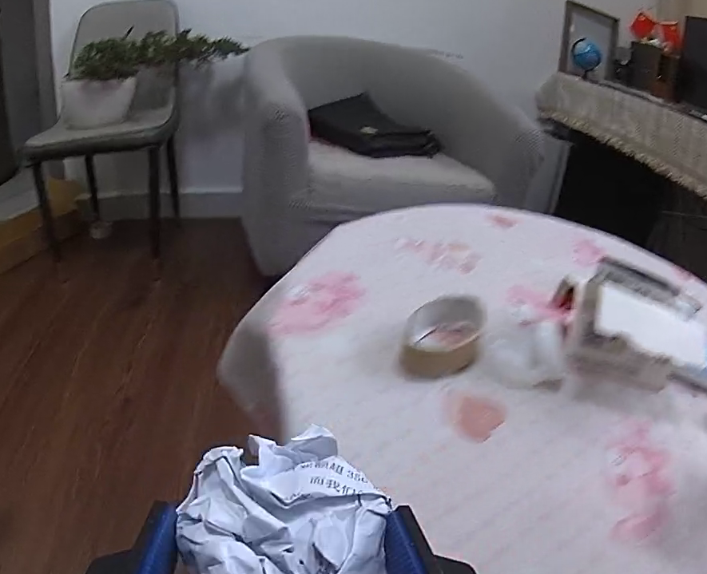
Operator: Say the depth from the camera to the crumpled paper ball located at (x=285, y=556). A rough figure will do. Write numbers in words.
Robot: Nine centimetres
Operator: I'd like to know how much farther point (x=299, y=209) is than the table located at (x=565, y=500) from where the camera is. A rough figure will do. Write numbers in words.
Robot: Ninety centimetres
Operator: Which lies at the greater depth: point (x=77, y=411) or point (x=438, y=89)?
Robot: Point (x=438, y=89)
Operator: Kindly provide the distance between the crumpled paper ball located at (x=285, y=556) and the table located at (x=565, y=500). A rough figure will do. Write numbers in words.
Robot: Thirteen centimetres
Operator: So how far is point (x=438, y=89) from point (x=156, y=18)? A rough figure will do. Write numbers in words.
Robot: Eighty-eight centimetres
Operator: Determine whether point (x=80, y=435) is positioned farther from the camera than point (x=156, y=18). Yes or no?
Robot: No
